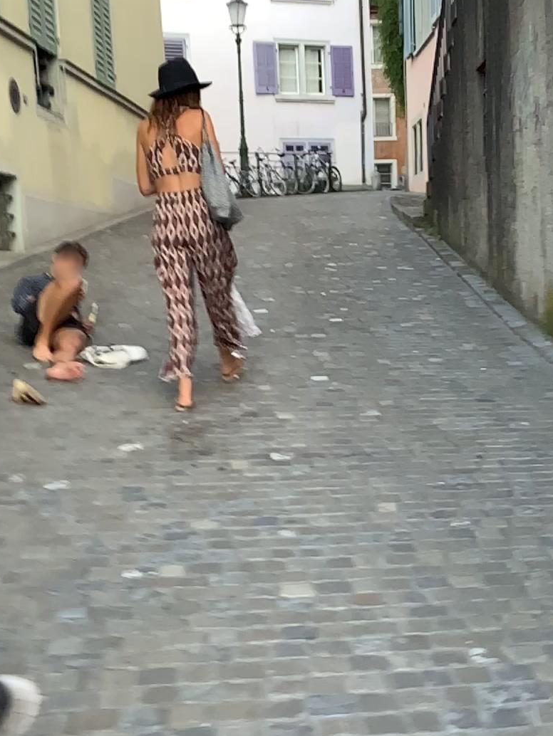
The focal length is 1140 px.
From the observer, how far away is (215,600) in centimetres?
323

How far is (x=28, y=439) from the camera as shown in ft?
15.1

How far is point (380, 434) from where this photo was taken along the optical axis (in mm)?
4779

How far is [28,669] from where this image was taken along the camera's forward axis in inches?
111

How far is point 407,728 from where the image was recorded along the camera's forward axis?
2485mm

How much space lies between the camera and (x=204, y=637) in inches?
117

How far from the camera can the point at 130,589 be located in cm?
332

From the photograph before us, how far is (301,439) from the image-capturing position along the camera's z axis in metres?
4.71

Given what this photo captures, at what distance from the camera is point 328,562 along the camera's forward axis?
3.48m
